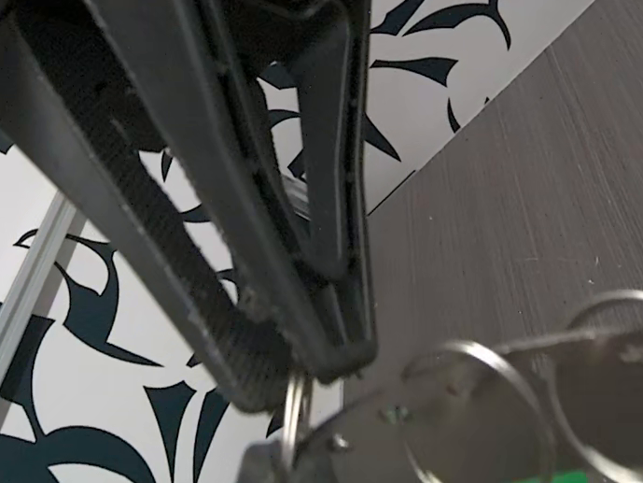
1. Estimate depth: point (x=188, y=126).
About 94 millimeters from the camera.
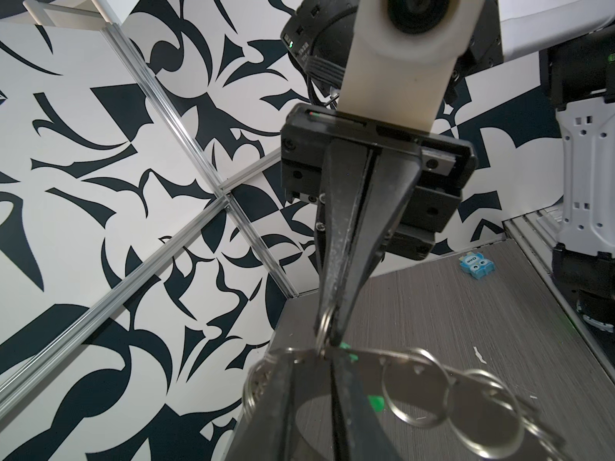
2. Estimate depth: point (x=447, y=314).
About 573 millimeters from the camera.
